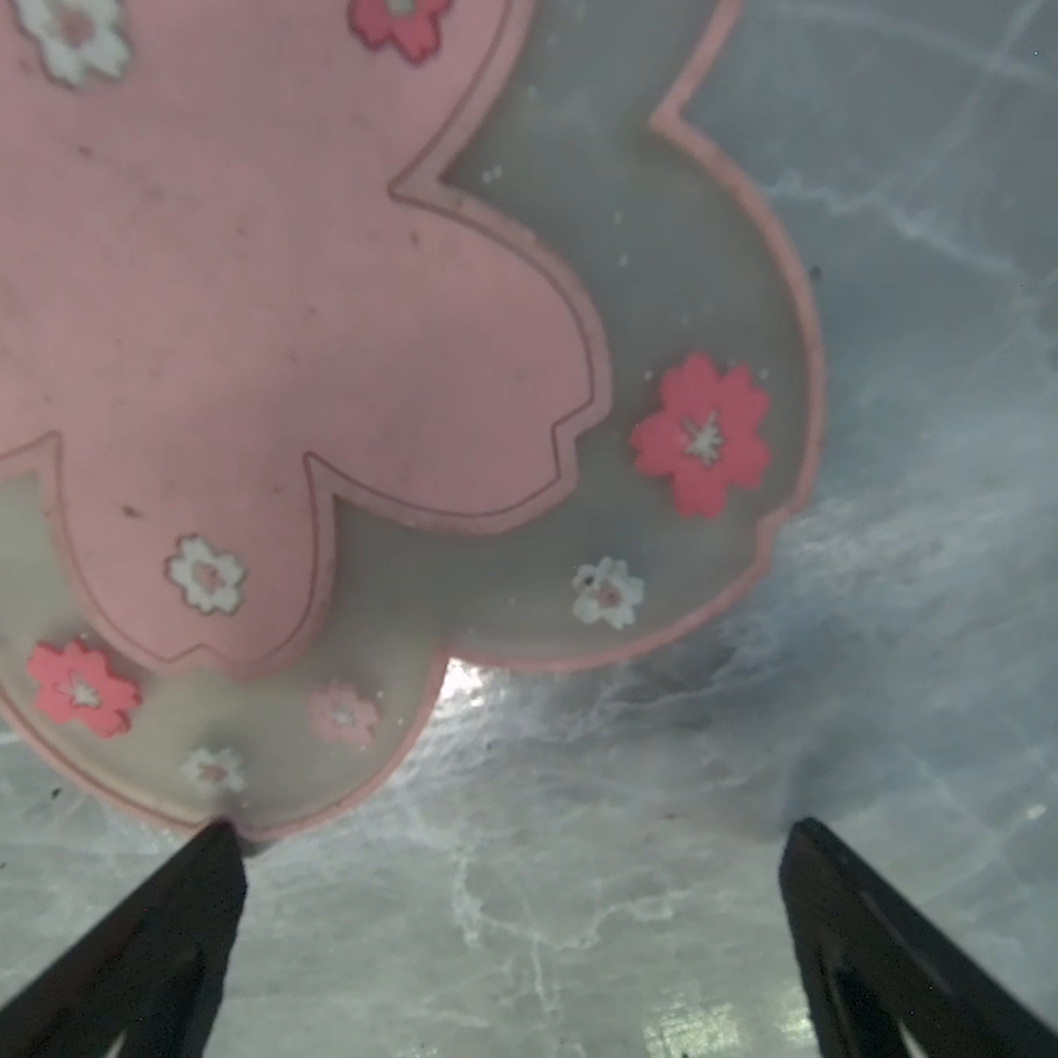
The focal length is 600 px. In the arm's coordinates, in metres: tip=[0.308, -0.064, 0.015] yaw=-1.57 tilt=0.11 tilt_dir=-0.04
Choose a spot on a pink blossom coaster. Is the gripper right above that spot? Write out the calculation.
Pink blossom coaster: at (161, 302)
Spot straight below the gripper: (504, 825)
Error right in the image ≈ -0.039 m
Error up in the image ≈ 0.077 m
Image right, in the arm's axes = (cos(yaw), sin(yaw)) = (cos(-1.57), sin(-1.57)) = (0.001, -1.000)
Image up, in the arm's axes = (-sin(yaw), cos(yaw)) = (1.000, 0.001)
Move = error right * image right + error up * image up = -0.039 * (0.001, -1.000) + 0.077 * (1.000, 0.001) = (0.077, 0.039) m
New position = tip + move = (0.308, -0.064) + (0.077, 0.039) = (0.385, -0.025) m
Distance to move = sqrt(0.077^2 + 0.039^2) = 0.086 m
Lined up (within 0.02 m)? 0.086 >= 0.02, so no
